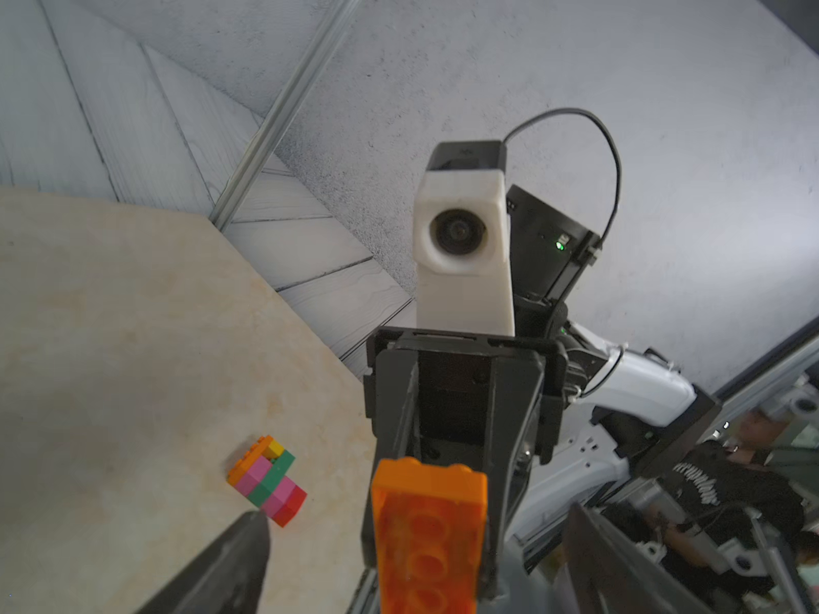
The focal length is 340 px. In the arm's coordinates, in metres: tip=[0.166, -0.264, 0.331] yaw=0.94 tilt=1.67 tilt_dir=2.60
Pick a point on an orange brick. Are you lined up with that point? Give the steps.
Orange brick: pixel (429, 530)
Going straight down, the gripper lands at: (410, 520)
Error right in the image: about 0.005 m
Error up in the image: about -0.003 m
Image right, in the arm's axes = (cos(yaw), sin(yaw)) = (cos(0.94), sin(0.94)) = (0.590, 0.808)
Image up, in the arm's axes = (-sin(yaw), cos(yaw)) = (-0.808, 0.590)
Move = error right * image right + error up * image up = 0.005 * (0.590, 0.808) + (-0.003) * (-0.808, 0.590) = (0.005, 0.002) m
New position = tip + move = (0.166, -0.264) + (0.005, 0.002) = (0.171, -0.262) m
Distance to move = sqrt(0.005^2 + 0.002^2) = 0.005 m
Lined up (within 0.02 m)? 0.005 < 0.02, so yes
